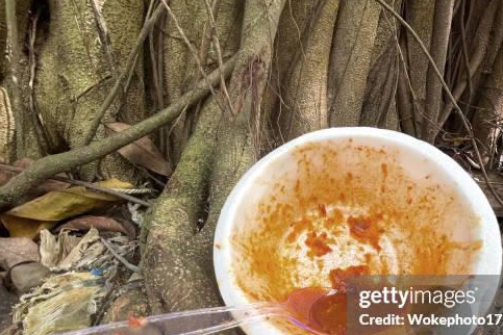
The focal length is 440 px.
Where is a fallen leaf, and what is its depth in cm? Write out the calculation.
Position in the image: (58, 207)
Endpoints: (4, 225), (130, 184)
Size in pixels = √((130 − 4)² + (225 − 184)²) = 133 px
True size ≈ 8.9 cm
Distance from the camera = focal length × true size ÷ size in pixels = 440 × 8.9 ÷ 133 = 29.4 cm
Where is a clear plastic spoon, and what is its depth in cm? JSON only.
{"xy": [174, 328], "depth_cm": 22.2}
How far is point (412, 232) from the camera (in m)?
0.251
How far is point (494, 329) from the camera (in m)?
0.288
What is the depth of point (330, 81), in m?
0.327
